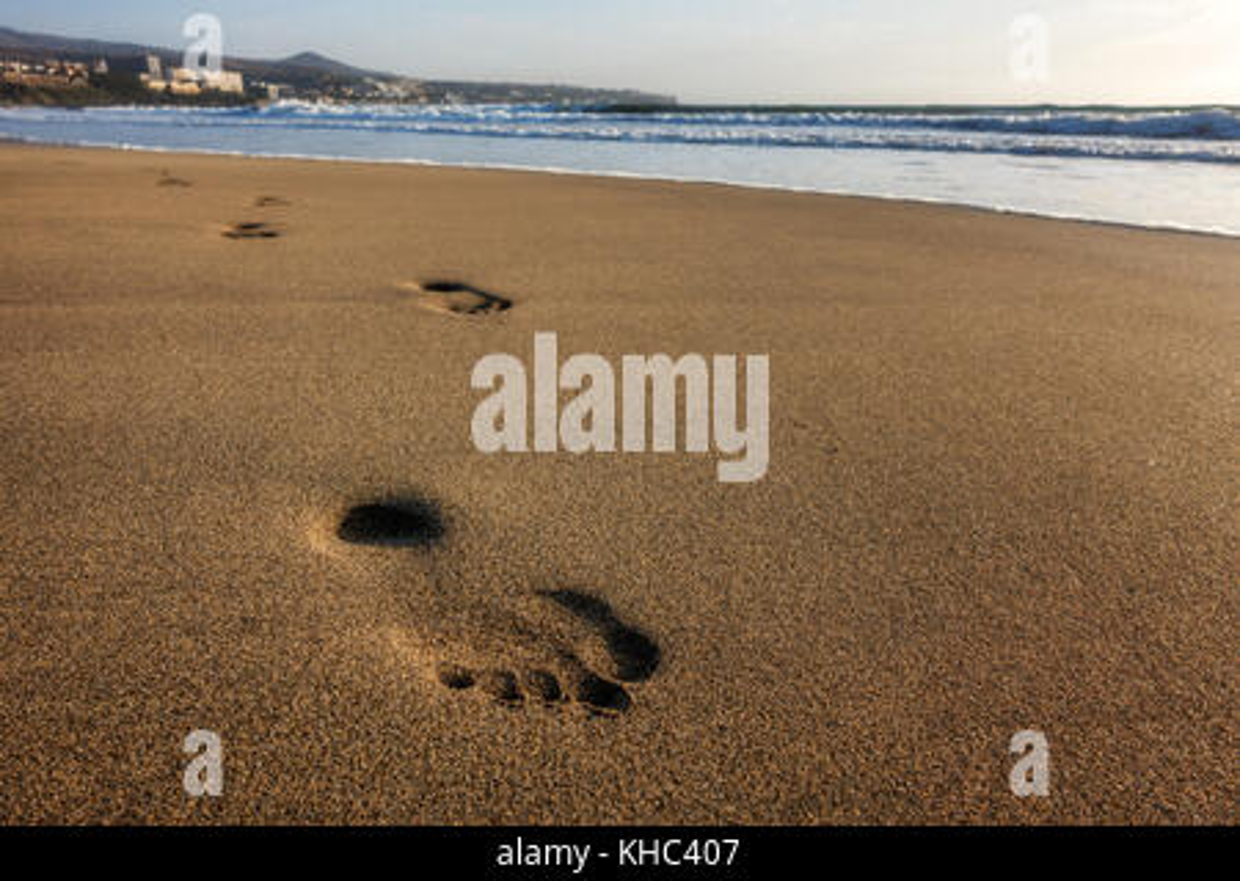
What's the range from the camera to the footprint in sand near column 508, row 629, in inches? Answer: 17.0 inches.
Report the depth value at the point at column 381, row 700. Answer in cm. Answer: 38.8 centimetres.
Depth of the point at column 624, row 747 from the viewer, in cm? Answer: 37.3 centimetres.
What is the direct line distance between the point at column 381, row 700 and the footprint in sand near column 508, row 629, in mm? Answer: 68 millimetres.
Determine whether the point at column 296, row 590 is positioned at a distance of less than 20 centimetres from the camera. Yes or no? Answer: No.
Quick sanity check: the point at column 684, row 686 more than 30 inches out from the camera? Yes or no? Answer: No.
